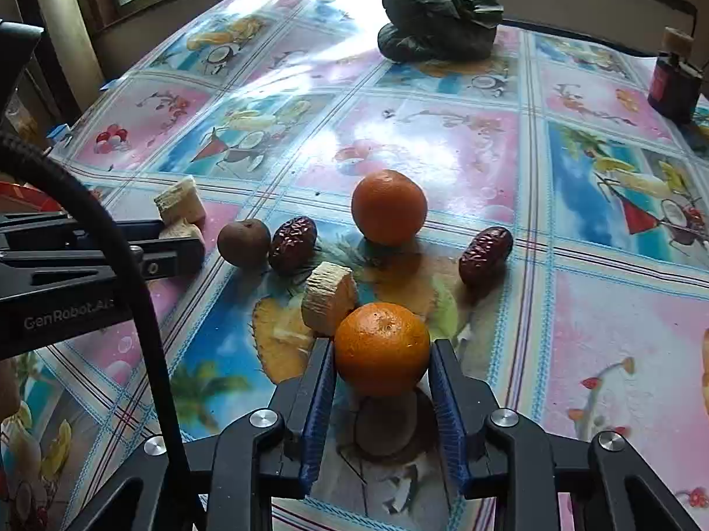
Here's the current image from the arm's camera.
Query: If you stood behind the lens, would the orange located at (381, 344) be on your right compared to the brown round fruit located at (242, 241)?
Result: Yes
Query: If arms enter from the left and right edges of the photo and the nearer arm always does the grasp, should the left arm take the plant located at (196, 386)?
Result: Yes
Query: For an arm entering from the right edge of the camera's view, which of the plant or the orange located at (381, 344) is first in line?
Result: The orange
